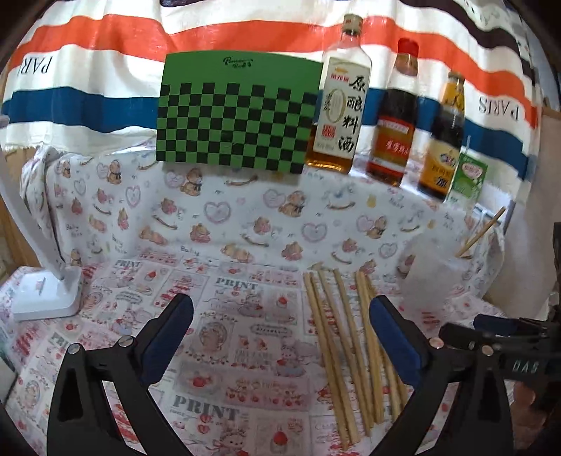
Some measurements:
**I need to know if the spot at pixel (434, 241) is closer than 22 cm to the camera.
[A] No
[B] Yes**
[A] No

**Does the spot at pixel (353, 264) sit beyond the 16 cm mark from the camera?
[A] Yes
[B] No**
[A] Yes

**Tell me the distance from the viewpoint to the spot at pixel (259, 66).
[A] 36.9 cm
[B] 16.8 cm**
[B] 16.8 cm

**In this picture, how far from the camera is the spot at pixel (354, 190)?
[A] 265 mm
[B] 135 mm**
[A] 265 mm

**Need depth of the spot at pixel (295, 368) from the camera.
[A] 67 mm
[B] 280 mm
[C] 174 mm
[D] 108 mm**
[C] 174 mm

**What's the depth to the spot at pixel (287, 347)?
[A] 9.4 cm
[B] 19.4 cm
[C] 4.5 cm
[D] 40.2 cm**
[B] 19.4 cm

